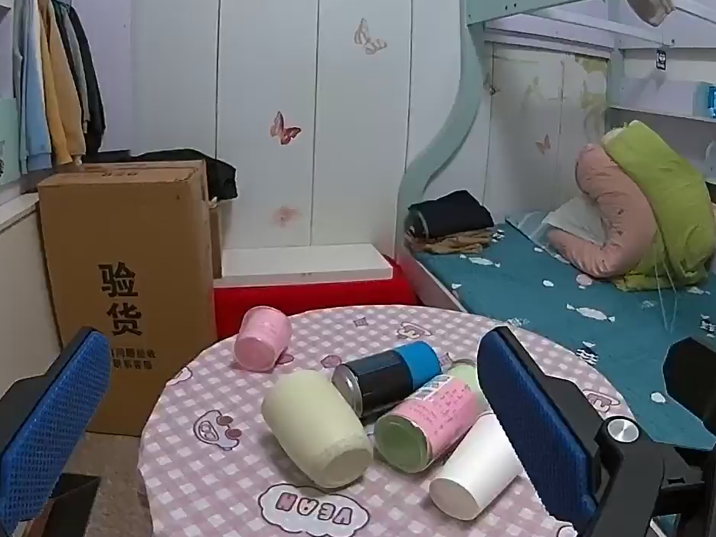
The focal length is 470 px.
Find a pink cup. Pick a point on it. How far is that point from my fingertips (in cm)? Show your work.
Where the fingertips would meet: at (293, 321), depth ≈ 13.1 cm
Pink cup: at (262, 336), depth ≈ 55.5 cm
Forward = object depth − fingertip depth = 55.5 − 13.1 = 42.4 cm
Right of the fingertips ≈ -3.8 cm
Down from the fingertips ≈ 13.3 cm
Total distance = √(forward² + right² + down²) = √(42.4² + (-3.8)² + 13.3²) = 44.6 cm
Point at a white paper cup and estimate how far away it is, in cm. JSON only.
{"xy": [473, 467], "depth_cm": 31.8}
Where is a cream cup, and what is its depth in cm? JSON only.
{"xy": [315, 430], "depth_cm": 36.7}
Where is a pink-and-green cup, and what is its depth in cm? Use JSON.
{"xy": [420, 421], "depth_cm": 36.8}
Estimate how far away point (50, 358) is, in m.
1.148
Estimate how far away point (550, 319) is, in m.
1.177
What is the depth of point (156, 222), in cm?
114.6
